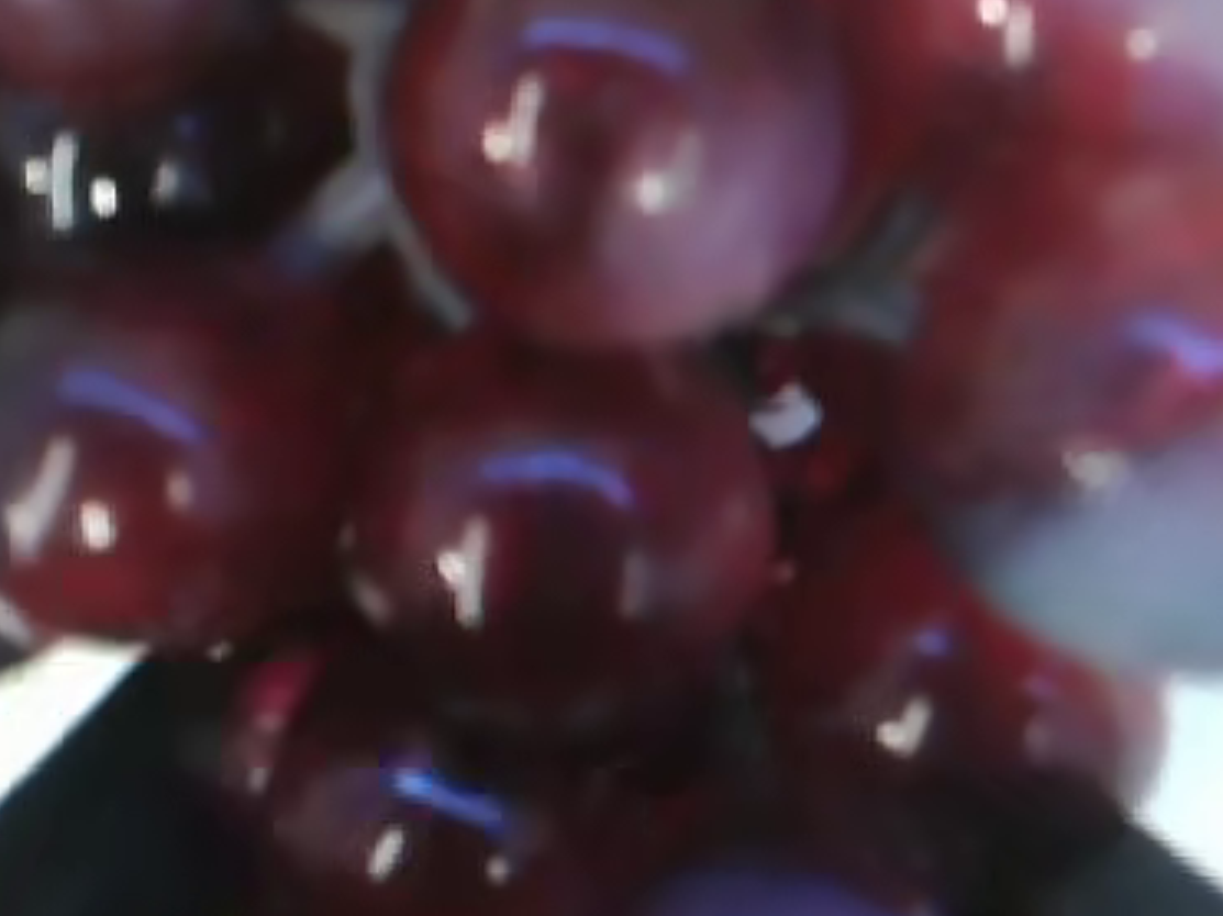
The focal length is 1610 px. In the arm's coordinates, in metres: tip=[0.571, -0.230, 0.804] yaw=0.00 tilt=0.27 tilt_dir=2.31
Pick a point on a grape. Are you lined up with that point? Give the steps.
Grape: pixel (571, 268)
Spot straight below the gripper: (528, 675)
Gap right in the image: about 0.008 m
Gap up in the image: about 0.036 m
Image right, in the arm's axes = (cos(yaw), sin(yaw)) = (cos(0.00), sin(0.00)) = (1.000, 0.000)
Image up, in the arm's axes = (-sin(yaw), cos(yaw)) = (0.000, 1.000)
Move = gap right * image right + gap up * image up = 0.008 * (1.000, 0.000) + 0.036 * (0.000, 1.000) = (0.008, 0.036) m
Target = tip + move = (0.571, -0.230) + (0.008, 0.036) = (0.579, -0.194) m
Length of the move = sqrt(0.008^2 + 0.036^2) = 0.037 m
Lined up (within 0.02 m)? 0.037 >= 0.02, so no
